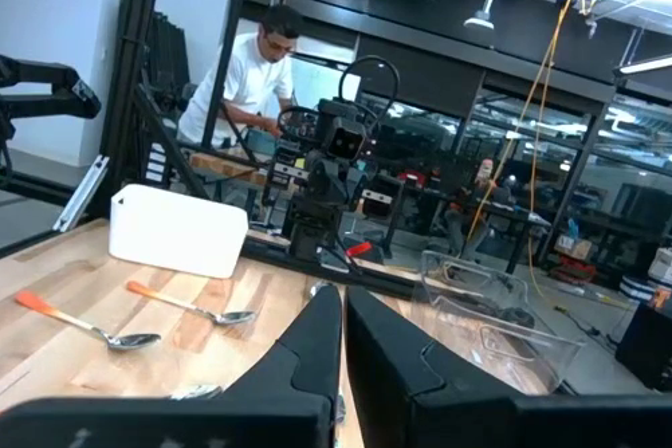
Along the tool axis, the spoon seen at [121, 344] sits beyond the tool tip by 23.1 cm.
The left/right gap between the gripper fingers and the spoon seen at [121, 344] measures 17.8 cm to the left.
